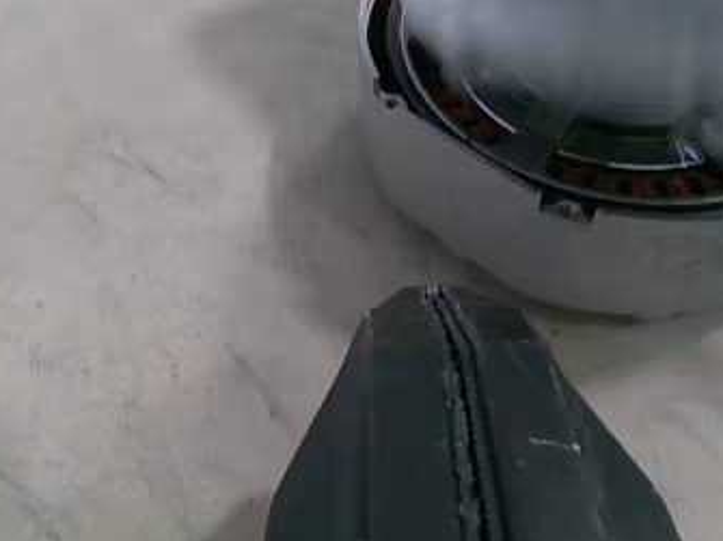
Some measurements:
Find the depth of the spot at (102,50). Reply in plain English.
The camera is 174 mm from the spot at (102,50).
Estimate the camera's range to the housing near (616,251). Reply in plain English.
Roughly 112 mm.
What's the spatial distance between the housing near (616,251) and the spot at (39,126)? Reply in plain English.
Around 109 mm.
